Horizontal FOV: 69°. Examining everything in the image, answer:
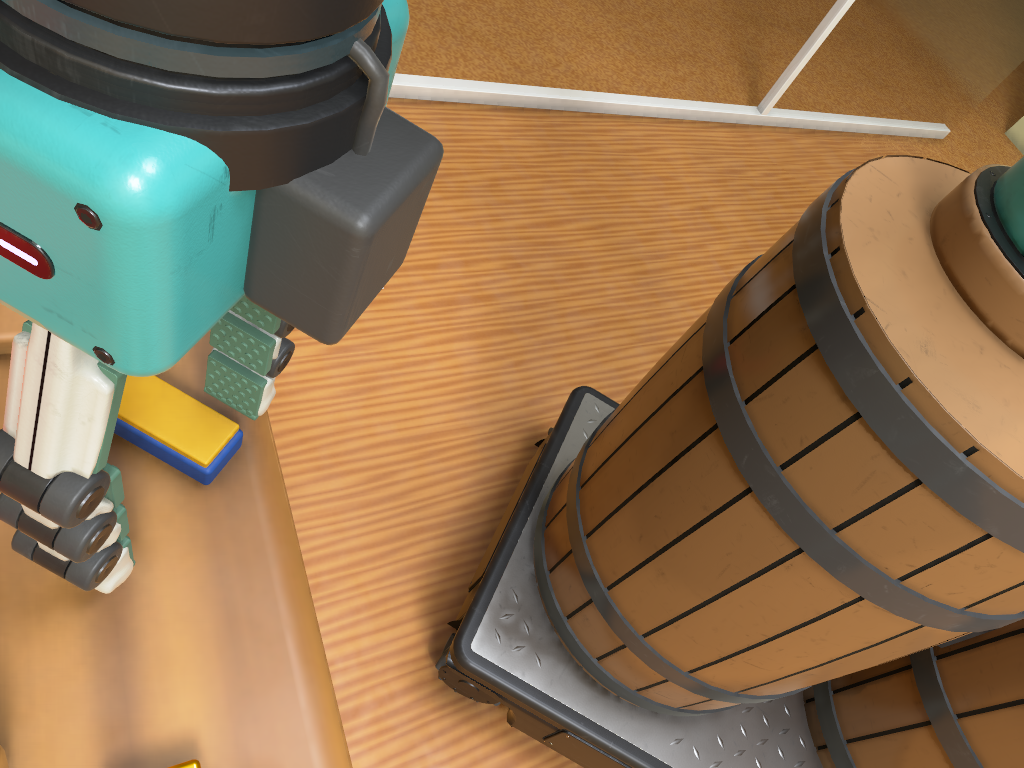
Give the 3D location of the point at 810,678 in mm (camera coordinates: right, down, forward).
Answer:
(288, 284, 725)

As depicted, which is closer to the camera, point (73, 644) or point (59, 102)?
point (59, 102)

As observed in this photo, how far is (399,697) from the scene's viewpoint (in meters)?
0.970

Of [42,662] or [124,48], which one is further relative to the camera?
[42,662]

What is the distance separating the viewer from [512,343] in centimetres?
136.7

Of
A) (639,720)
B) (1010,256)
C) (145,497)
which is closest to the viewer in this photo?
(145,497)

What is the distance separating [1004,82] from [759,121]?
5.787 feet

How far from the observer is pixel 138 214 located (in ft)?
0.335

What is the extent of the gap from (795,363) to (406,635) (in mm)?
680

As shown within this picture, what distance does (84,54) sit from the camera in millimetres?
99

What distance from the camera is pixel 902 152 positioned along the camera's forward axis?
7.908ft

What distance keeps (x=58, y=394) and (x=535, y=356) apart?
1.229 m

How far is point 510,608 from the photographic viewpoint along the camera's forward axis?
36.18 inches

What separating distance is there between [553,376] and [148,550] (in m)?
1.123

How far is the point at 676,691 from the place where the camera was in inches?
32.53

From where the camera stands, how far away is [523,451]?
4.094 feet

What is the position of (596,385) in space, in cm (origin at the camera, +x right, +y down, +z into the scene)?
(15.6, 0.3, 138.7)

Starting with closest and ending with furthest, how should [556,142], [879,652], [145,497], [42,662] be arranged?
[42,662], [145,497], [879,652], [556,142]

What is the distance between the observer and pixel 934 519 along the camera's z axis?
0.508 metres

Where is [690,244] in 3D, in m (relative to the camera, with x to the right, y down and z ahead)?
(0.411, -0.321, 1.728)

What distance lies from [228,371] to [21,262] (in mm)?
150

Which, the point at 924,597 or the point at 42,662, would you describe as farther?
the point at 924,597

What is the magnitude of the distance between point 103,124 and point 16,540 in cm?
15.0
